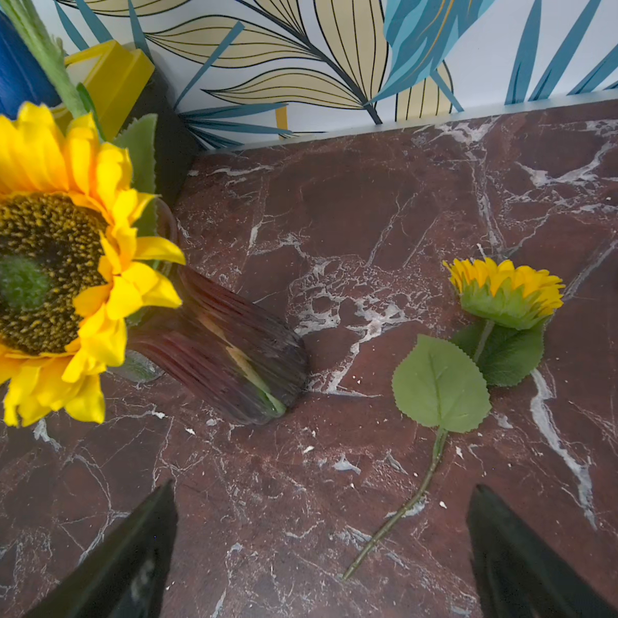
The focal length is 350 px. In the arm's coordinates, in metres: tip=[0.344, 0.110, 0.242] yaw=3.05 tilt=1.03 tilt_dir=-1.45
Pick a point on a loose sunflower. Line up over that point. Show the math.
Loose sunflower: at (503, 292)
Where the gripper would land: (411, 518)
Gap right in the image ~ 0.096 m
Gap up in the image ~ 0.145 m
Image right, in the arm's axes = (cos(yaw), sin(yaw)) = (cos(3.05), sin(3.05)) = (-0.996, 0.091)
Image up, in the arm's axes = (-sin(yaw), cos(yaw)) = (-0.091, -0.996)
Move = gap right * image right + gap up * image up = 0.096 * (-0.996, 0.091) + 0.145 * (-0.091, -0.996) = (-0.109, -0.136) m
Target = tip + move = (0.344, 0.110) + (-0.109, -0.136) = (0.235, -0.026) m
Distance to move = sqrt((-0.109)**2 + (-0.136)**2) = 0.174 m
Lined up before moving (within 0.02 m)? 0.174 >= 0.02, so no
